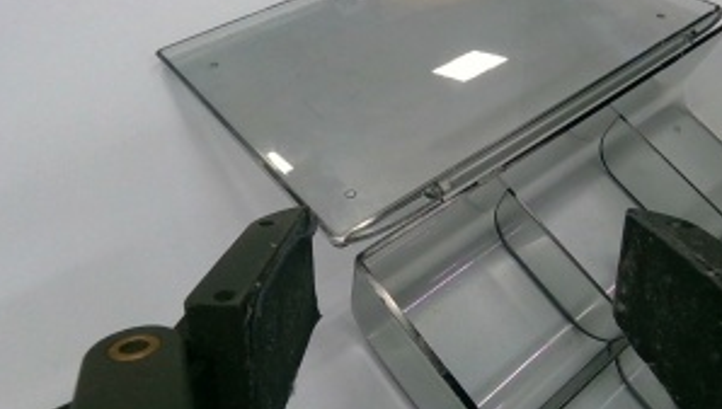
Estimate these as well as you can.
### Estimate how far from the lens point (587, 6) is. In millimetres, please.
257

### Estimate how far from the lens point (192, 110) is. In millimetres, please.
206

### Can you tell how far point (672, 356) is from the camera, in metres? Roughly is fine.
0.08

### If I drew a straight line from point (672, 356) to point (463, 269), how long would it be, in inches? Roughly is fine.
4

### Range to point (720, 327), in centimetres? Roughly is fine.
7

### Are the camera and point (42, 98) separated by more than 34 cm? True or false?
false

